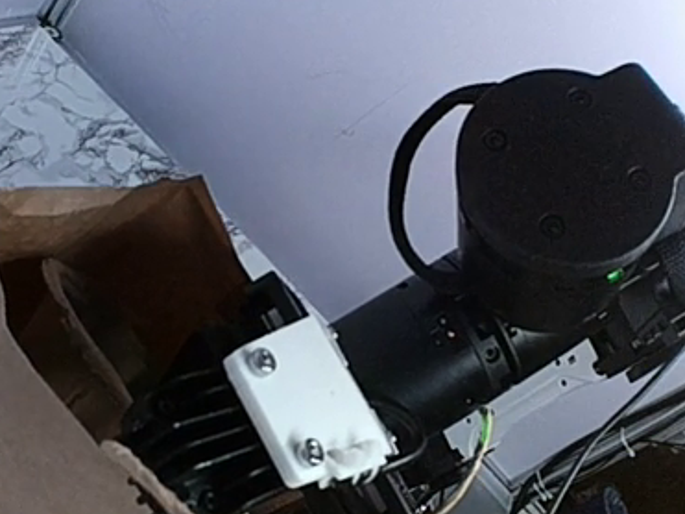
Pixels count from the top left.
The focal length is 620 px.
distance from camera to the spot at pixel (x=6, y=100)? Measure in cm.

Approx. 64.2 centimetres.

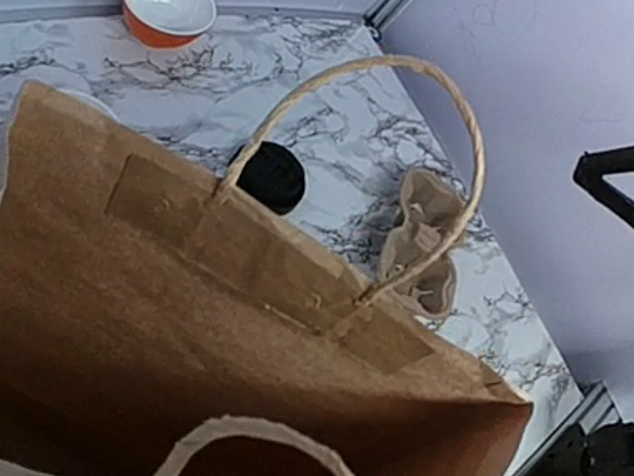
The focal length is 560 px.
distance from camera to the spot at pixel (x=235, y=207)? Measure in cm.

Approx. 21.9 centimetres.

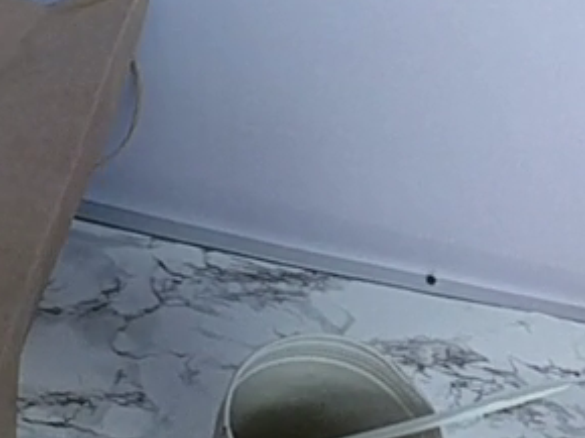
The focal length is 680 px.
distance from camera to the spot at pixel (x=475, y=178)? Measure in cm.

Approx. 56.1 centimetres.

